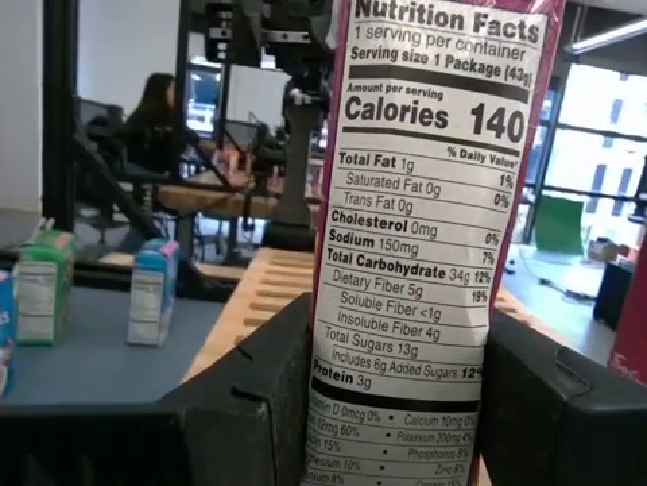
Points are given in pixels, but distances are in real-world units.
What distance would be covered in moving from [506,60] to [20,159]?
175.43 inches

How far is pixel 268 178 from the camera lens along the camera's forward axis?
1.855 m

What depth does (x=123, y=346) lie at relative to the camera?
58.3 cm

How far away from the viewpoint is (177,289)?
0.761 m

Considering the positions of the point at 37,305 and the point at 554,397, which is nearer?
the point at 554,397

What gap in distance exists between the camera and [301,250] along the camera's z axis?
71.5cm

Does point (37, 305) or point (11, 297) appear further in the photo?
point (37, 305)

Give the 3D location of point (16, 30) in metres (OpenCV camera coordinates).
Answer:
(-2.336, -1.623, 3.491)

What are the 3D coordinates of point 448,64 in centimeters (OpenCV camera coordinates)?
(2.1, -3.0, 7.2)

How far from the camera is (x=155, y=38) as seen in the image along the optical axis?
11.956ft

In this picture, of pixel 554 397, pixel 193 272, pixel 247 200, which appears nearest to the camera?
pixel 554 397

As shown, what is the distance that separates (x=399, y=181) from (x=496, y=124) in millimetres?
19

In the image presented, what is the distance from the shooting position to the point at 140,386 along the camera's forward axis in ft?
1.640

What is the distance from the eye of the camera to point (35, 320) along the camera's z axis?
54.1 centimetres

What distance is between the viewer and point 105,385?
0.491 m

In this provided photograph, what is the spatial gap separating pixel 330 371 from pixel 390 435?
0.052 feet

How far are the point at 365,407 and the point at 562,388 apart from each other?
34mm

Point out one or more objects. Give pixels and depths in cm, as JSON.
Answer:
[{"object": "box", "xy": [328, 392], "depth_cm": 8.1}]
